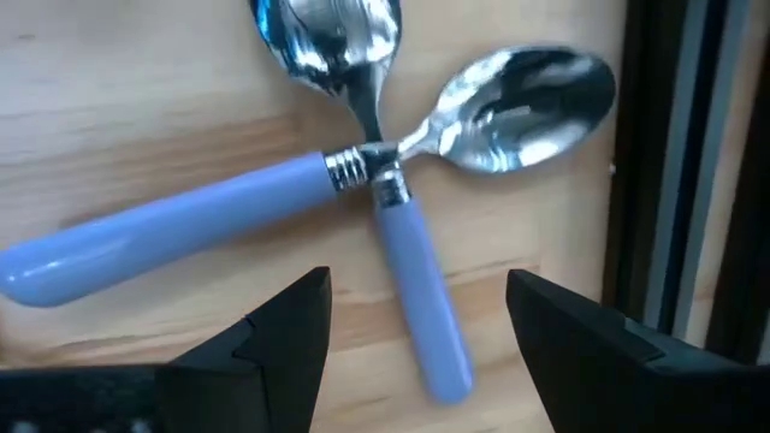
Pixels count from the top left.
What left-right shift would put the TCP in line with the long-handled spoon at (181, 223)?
Left: 6.5 centimeters.
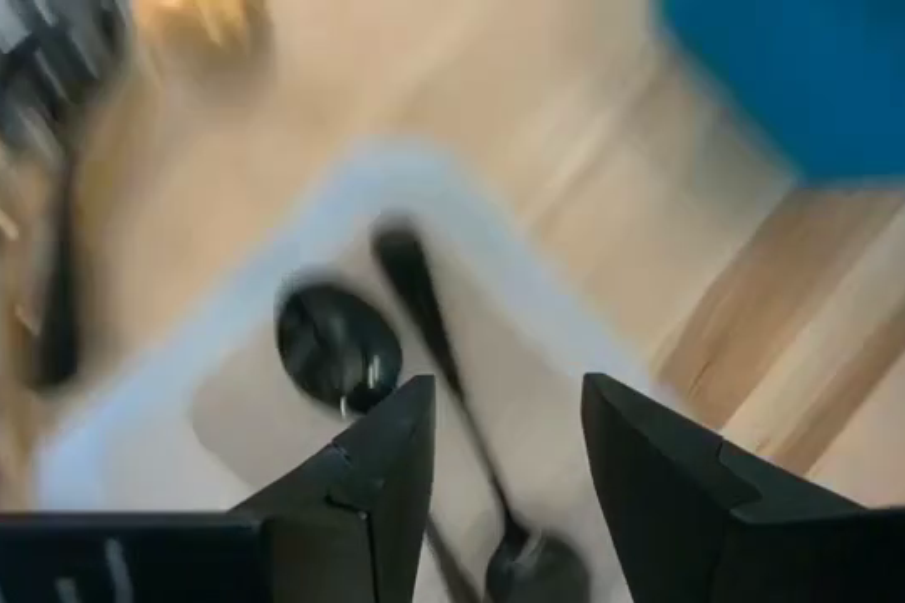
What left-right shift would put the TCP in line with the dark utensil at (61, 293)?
Left: 14.4 centimeters.
